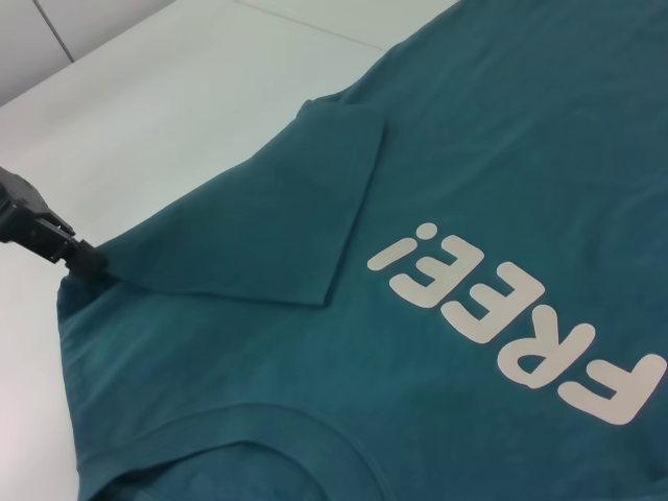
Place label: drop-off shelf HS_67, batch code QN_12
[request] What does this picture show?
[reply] A teal T-shirt with pale lettering lies on a white surface, with a dark gripper holding its edge at the left.
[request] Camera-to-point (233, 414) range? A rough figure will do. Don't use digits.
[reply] thirty-five centimetres
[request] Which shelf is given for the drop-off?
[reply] Shelf HS_67
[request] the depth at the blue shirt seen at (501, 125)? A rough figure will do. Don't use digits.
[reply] forty-five centimetres
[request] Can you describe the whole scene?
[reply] A teal shirt is spread out on a white surface, with its neckline near the bottom of the view and one sleeve folded over onto the body. Pale, rounded letters are printed across it and appear upside down from this angle. A dark gripper at the left edge is touching the fabric.
